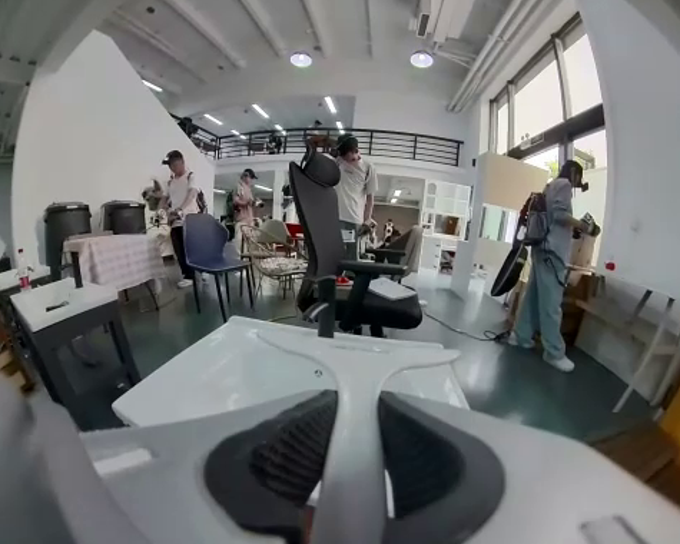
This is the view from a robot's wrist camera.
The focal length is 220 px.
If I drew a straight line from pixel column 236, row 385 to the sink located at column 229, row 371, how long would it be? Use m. Approx. 0.049 m.
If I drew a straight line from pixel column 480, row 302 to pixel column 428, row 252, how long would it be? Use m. Approx. 1.758 m.
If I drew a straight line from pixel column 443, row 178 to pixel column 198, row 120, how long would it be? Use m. Approx. 7.694 m.
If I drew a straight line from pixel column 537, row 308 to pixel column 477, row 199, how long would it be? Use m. Approx. 1.670 m.
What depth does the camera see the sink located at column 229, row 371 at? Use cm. Approx. 40.5 cm.
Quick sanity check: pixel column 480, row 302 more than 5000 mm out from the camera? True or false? False.
